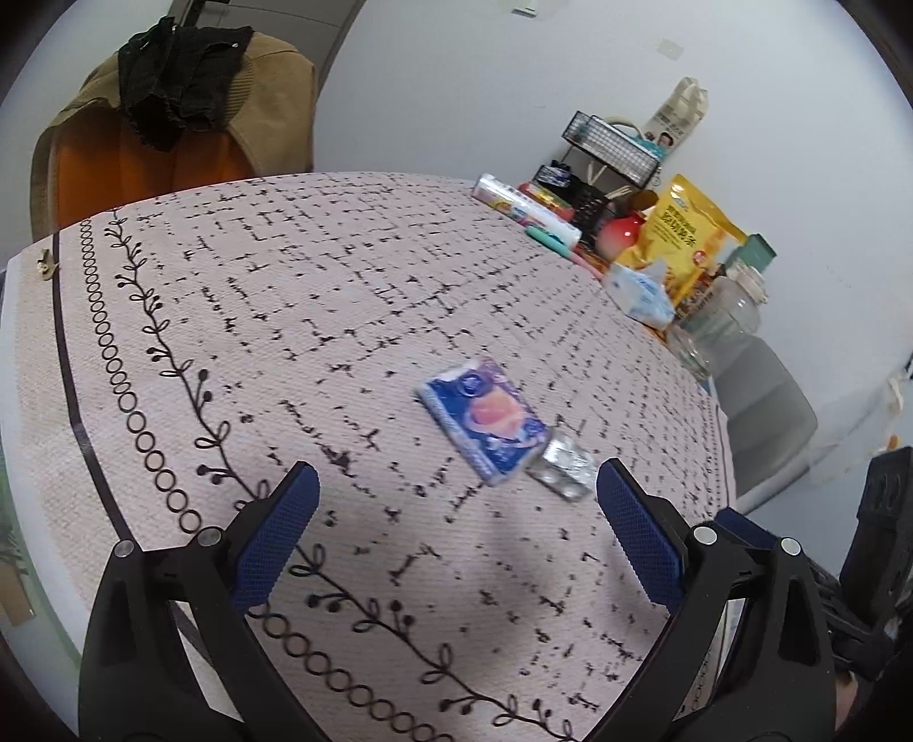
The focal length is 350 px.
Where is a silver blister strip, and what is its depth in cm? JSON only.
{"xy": [562, 468], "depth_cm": 19.6}
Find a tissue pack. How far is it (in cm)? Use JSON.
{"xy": [639, 293], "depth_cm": 49.9}
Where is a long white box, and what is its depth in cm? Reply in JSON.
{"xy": [525, 207], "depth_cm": 54.5}
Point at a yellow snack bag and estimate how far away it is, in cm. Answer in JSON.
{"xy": [682, 238], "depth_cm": 59.6}
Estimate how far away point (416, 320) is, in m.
0.259
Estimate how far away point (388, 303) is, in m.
0.256
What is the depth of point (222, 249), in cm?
20.8
